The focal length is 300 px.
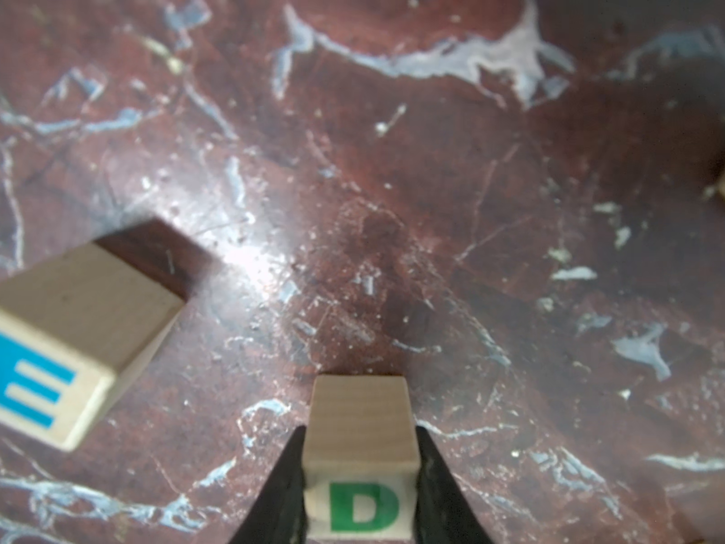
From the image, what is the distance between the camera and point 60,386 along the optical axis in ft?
0.213

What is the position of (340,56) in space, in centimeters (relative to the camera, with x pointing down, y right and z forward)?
(-4.4, -0.5, 6.7)

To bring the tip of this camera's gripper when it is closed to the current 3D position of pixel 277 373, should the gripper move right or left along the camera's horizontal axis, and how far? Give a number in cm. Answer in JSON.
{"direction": "left", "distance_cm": 2.8}

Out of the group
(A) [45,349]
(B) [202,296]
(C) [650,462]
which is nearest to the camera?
(A) [45,349]

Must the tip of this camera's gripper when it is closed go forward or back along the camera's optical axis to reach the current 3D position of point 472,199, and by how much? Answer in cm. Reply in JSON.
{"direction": "back", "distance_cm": 1.7}

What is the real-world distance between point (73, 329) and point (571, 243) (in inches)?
4.80

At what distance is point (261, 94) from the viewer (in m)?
0.069

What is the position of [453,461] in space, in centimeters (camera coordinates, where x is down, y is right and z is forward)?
(6.8, 3.5, 11.9)

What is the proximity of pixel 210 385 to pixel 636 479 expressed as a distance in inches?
6.56

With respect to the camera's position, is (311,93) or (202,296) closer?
(311,93)

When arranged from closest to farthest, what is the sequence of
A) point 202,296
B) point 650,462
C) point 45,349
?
1. point 45,349
2. point 202,296
3. point 650,462

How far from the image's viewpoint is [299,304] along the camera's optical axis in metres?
0.091

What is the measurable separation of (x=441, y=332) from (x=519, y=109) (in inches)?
2.34

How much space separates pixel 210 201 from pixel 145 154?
0.018 m

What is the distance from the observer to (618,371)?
0.335 feet

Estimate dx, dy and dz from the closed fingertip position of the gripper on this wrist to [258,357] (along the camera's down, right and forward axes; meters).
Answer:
(-0.023, -0.033, 0.003)

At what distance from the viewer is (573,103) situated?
0.071 meters

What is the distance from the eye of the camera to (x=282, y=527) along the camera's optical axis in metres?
0.064

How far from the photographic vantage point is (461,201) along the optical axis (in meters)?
0.079

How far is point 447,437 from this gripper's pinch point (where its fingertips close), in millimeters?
37

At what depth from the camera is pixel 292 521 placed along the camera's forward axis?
70 millimetres

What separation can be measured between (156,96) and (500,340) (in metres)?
0.111

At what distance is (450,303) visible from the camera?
9.1cm

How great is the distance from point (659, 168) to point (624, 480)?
0.116 metres

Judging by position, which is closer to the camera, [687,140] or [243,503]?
[687,140]

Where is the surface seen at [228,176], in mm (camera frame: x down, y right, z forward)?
(-23, -34, 76)
